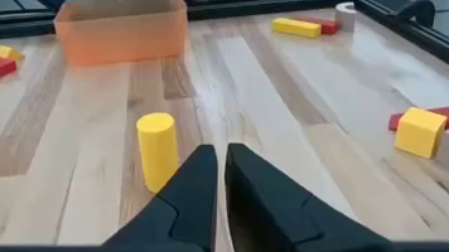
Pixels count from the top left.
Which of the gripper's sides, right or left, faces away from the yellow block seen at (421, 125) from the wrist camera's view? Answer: left
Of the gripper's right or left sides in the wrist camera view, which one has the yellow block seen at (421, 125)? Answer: right
